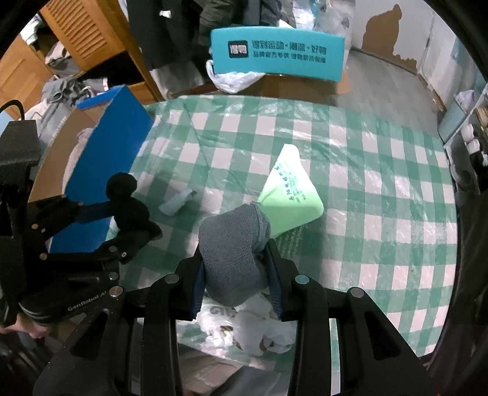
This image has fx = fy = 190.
Could a parallel gripper set to 17 millimeters close around the grey sock seen at (231, 237)? no
What's the distance from my viewpoint to the green checked cloth seen at (385, 234), in mm? Number only. 202
Which is at less depth: the teal box seen at (300, 52) or the grey sock seen at (231, 237)? grey sock
